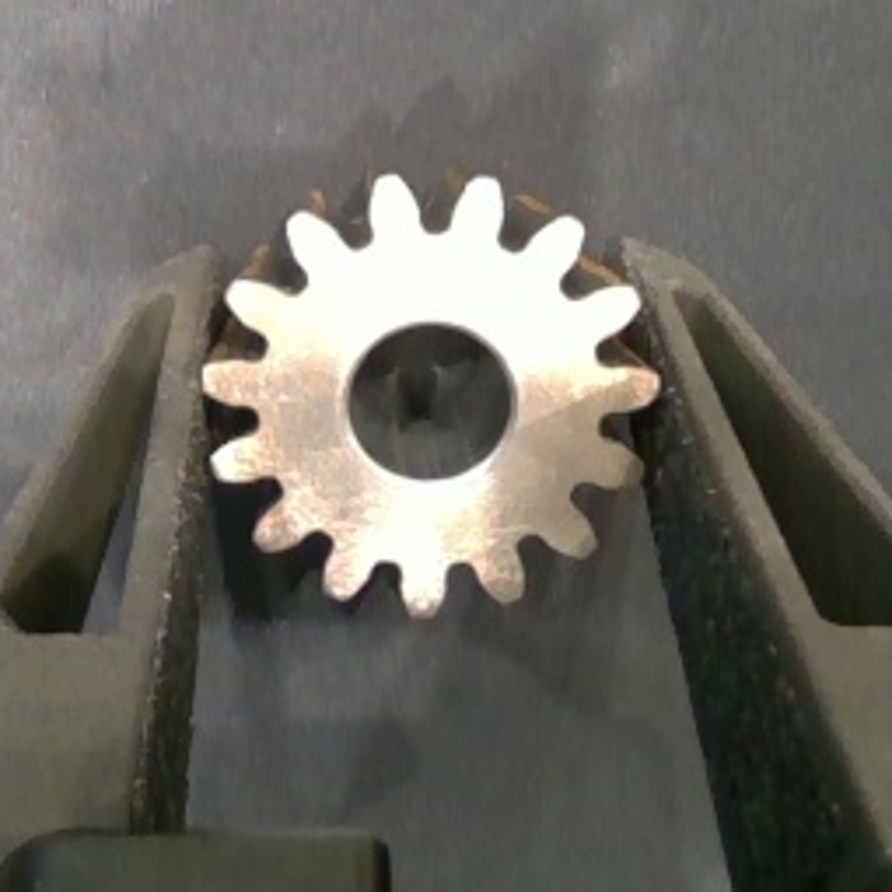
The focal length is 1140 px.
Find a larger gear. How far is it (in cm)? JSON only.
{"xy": [425, 288], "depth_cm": 10.4}
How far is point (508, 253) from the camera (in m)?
0.103
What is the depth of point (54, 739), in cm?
6.9
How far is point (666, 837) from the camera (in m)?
0.140
